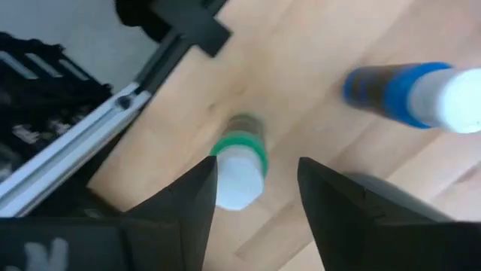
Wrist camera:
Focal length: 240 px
Input: to point at the white cap seen at (445, 95) how must the gripper move in left right and up down
Output: right: 7.5 cm; up: 3.7 cm
Input: Relative to the hand, does the small blue paint bottle seen at (425, 94) fall on the left or right?
Output: right
Input: Identify whether the end effector should move up or down in the wrist image to point at the small blue paint bottle seen at (425, 94).
Output: up
Input: How far does the TCP still need to travel forward to reach the level of the small blue paint bottle seen at (425, 94)?
Output: about 1.2 cm
